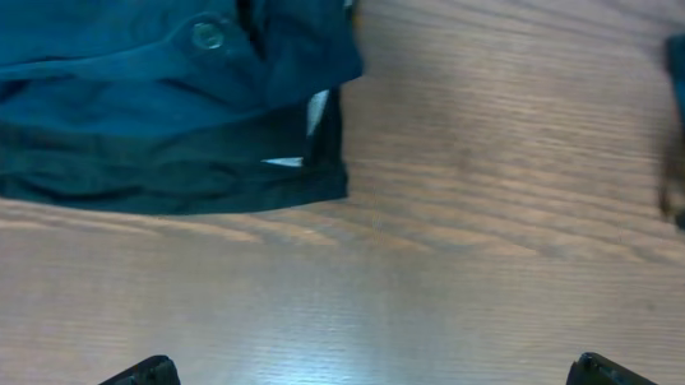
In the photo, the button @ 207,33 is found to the left of the gripper.
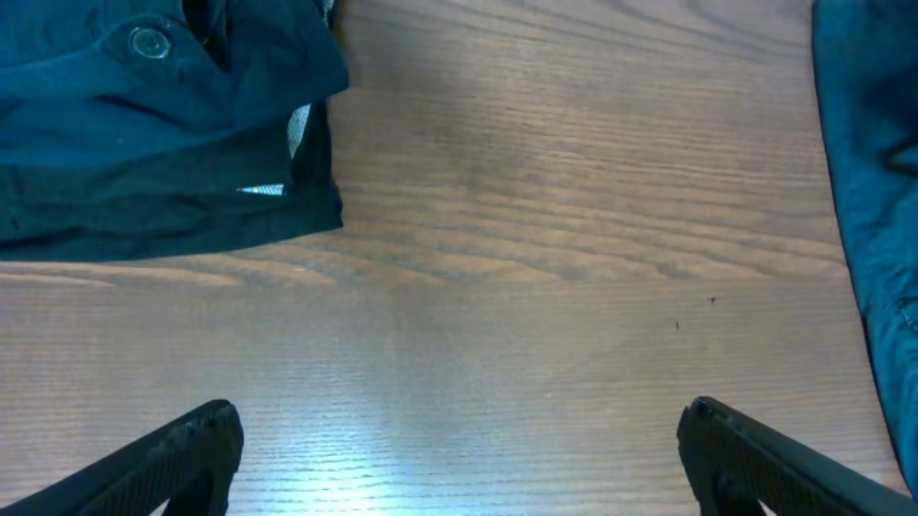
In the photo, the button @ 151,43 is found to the left of the gripper.
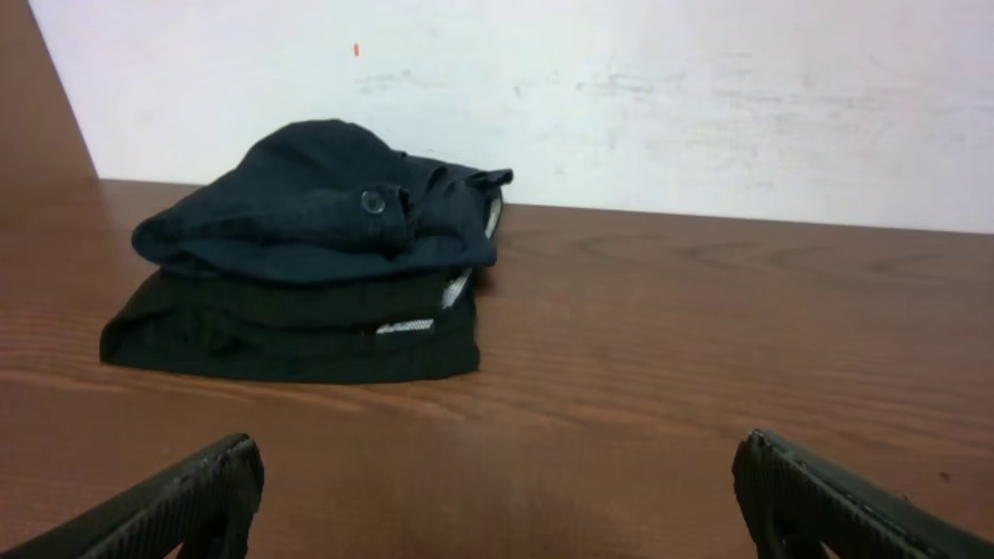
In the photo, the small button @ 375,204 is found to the left of the gripper.
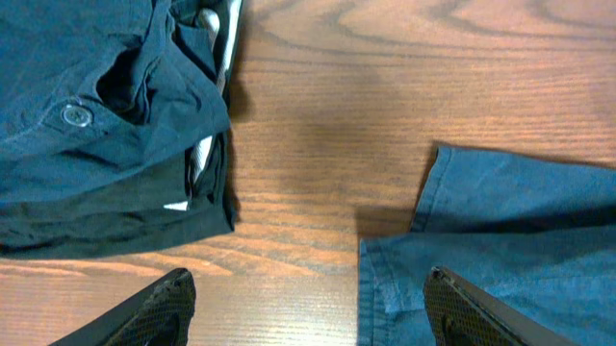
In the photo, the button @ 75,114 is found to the left of the gripper.
